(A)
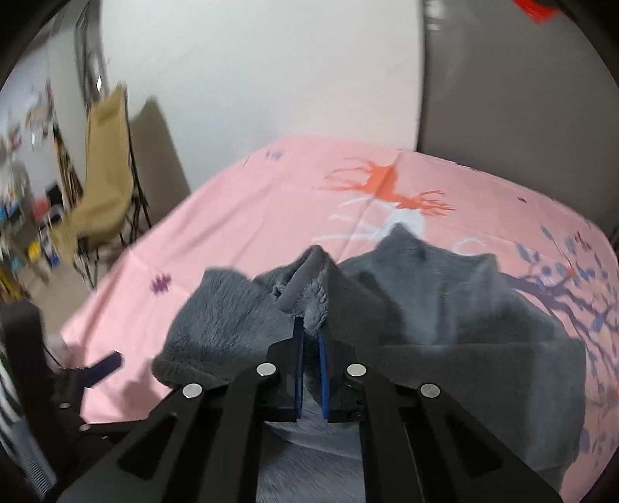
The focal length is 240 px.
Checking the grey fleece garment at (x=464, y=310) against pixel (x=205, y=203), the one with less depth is the grey fleece garment at (x=464, y=310).
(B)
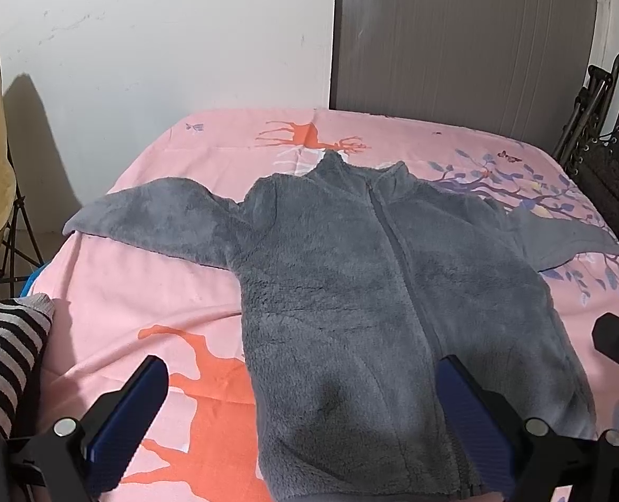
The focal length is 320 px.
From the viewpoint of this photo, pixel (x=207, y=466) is 197 millimetres away.
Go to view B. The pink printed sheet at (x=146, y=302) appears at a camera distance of 316 millimetres.
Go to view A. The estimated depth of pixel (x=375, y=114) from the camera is 487 millimetres.
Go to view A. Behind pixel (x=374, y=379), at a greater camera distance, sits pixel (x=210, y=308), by 121 millimetres.
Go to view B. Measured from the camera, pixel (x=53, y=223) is 1155 millimetres away.
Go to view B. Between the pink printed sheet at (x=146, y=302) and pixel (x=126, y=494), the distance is 203 millimetres.
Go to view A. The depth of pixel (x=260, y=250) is 299 millimetres.
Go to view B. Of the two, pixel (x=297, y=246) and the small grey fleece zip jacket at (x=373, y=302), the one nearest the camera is the small grey fleece zip jacket at (x=373, y=302).
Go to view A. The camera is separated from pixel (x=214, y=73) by 545 millimetres.
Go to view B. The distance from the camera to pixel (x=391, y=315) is 300 millimetres.
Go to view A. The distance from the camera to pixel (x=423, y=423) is 51 millimetres.
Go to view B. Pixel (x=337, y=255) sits 354 millimetres from the camera.
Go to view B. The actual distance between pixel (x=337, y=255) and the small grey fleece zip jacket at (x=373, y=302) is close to 69 millimetres.
